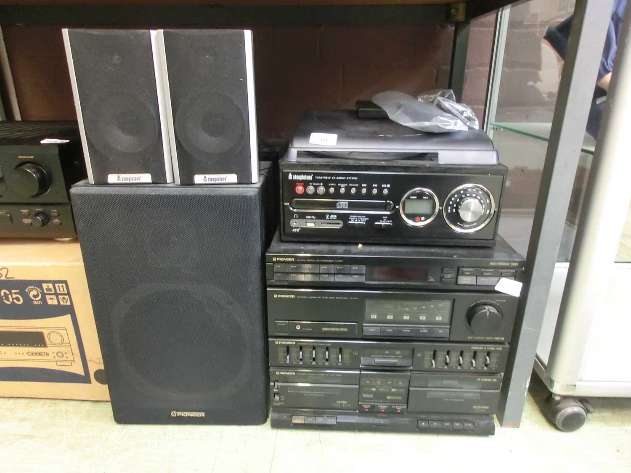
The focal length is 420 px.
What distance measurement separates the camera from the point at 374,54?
3.54 ft

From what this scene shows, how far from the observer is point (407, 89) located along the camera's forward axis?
111 centimetres

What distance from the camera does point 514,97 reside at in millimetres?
1005

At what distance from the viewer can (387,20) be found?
1011 mm

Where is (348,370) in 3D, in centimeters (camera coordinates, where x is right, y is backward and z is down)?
(6, -73, 23)

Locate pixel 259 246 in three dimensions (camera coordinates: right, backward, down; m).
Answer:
(-0.08, -0.65, 0.02)

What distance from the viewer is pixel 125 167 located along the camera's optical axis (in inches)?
24.3

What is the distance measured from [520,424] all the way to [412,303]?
33cm

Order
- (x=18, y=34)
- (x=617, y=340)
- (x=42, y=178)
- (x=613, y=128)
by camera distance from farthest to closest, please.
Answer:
1. (x=18, y=34)
2. (x=617, y=340)
3. (x=42, y=178)
4. (x=613, y=128)

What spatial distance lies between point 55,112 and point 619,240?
1318 millimetres

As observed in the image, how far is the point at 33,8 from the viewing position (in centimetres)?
101

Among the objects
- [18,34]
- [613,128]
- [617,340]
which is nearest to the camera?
[613,128]

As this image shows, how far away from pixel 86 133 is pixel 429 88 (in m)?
0.83

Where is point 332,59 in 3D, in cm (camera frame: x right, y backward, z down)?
(4, -108, -45)

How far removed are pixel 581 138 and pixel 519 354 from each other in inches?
14.1

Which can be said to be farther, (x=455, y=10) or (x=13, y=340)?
(x=455, y=10)

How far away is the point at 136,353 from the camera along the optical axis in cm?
70

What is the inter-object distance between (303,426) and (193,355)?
24 cm

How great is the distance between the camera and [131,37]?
0.56 meters

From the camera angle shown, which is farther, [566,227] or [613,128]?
[566,227]

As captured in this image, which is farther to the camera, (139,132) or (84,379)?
(84,379)

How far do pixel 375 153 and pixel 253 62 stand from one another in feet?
0.74

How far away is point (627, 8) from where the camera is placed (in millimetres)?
550
